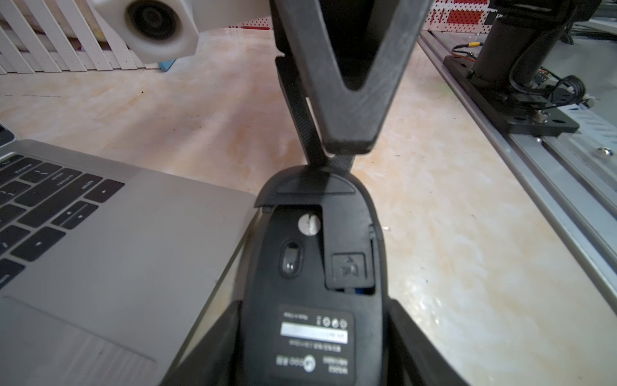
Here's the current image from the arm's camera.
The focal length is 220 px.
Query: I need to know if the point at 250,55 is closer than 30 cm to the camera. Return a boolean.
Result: false
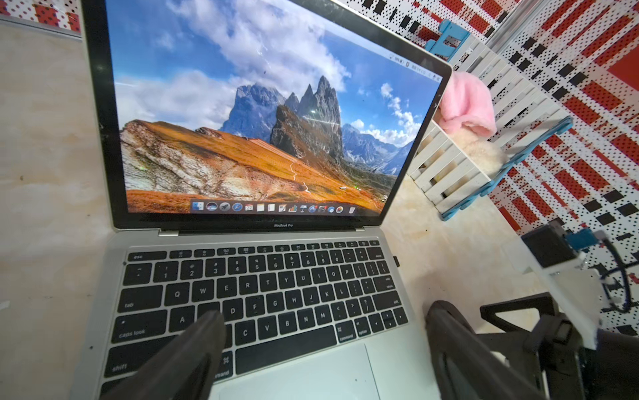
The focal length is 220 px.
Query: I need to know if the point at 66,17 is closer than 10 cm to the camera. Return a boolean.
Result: false
